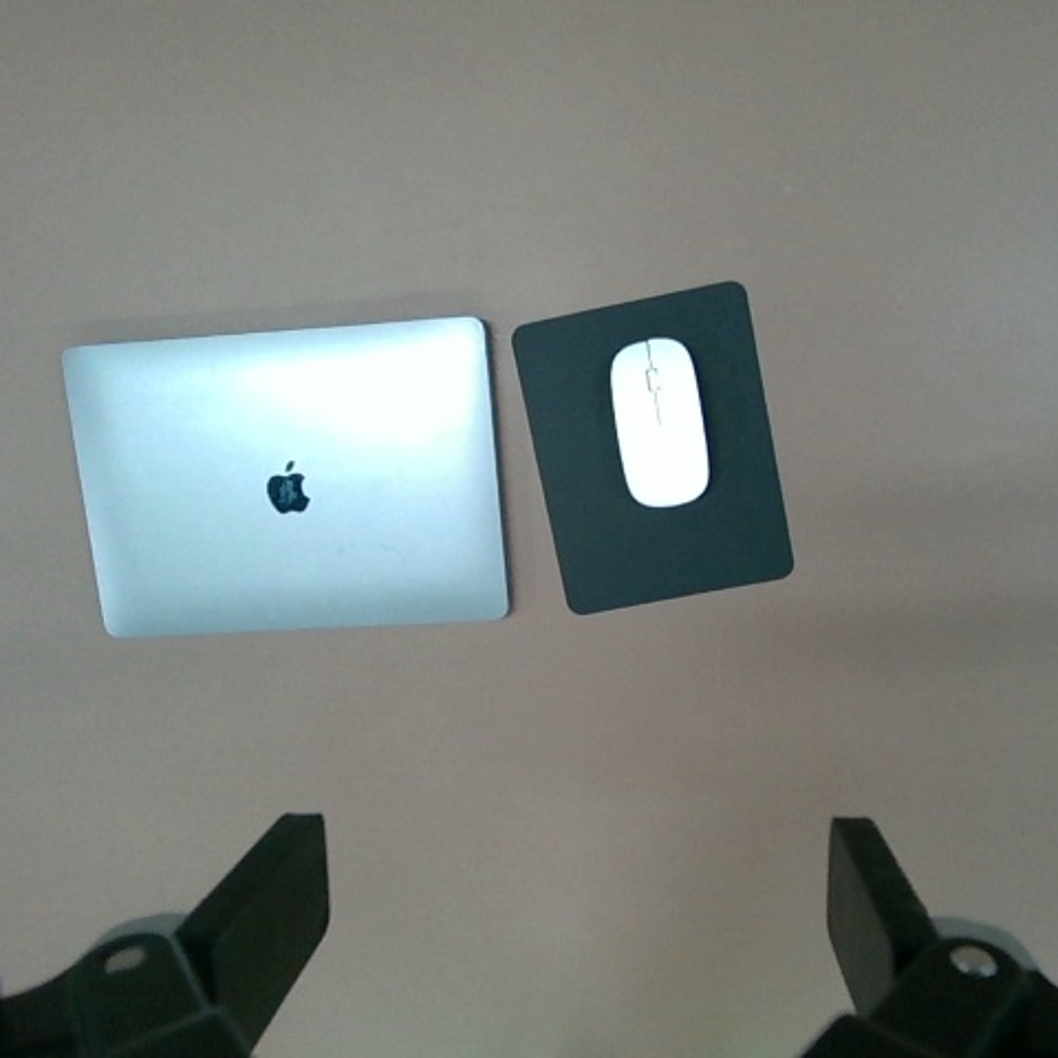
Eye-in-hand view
<question>In the image, which direction should the laptop be nudged to increase its distance from the mouse, left or right?</question>
<answer>left</answer>
<question>If the arm reached for the image centre instead of the laptop, which way would it be off from the laptop, left or right?</question>
<answer>right</answer>
<question>Held at the same distance in front of a wrist camera, which would block more of the view, the laptop or the mouse?</question>
<answer>the laptop</answer>
<question>To describe the laptop compared to the mouse in real life, which word is accurate, bigger or smaller?</question>
<answer>bigger</answer>
